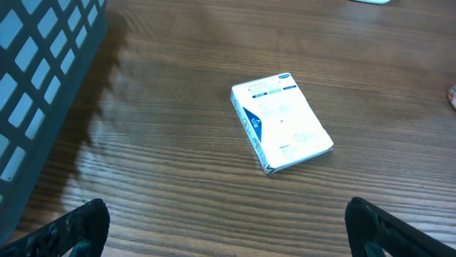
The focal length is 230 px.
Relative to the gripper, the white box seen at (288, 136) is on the right.
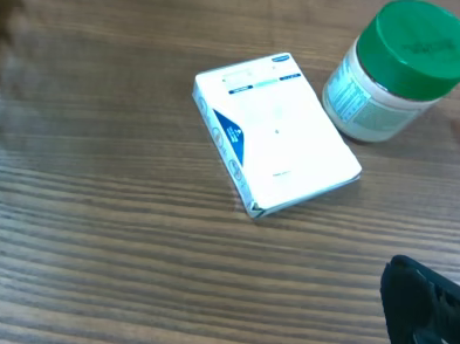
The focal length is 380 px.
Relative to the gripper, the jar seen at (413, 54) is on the right.
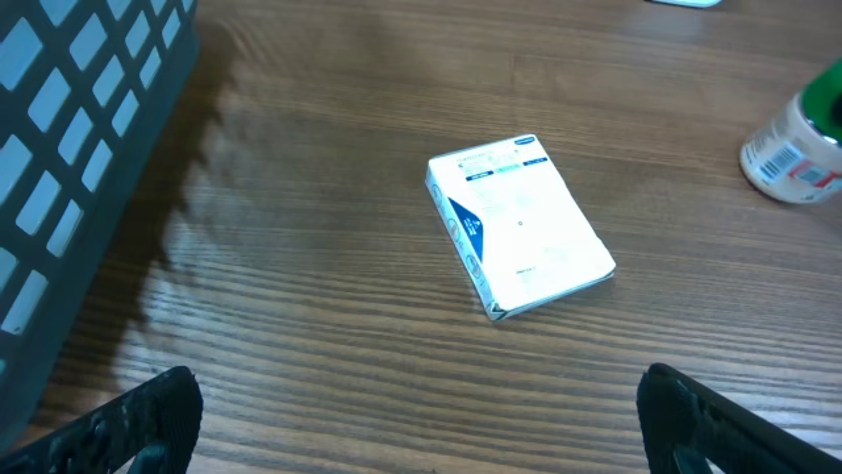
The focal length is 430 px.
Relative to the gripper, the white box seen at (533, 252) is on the right.
